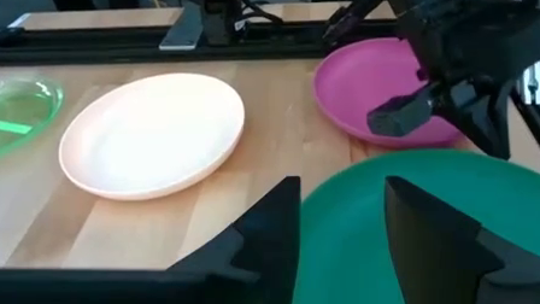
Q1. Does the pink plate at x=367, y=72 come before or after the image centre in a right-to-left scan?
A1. Before.

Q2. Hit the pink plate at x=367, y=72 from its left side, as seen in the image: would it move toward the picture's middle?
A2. No.

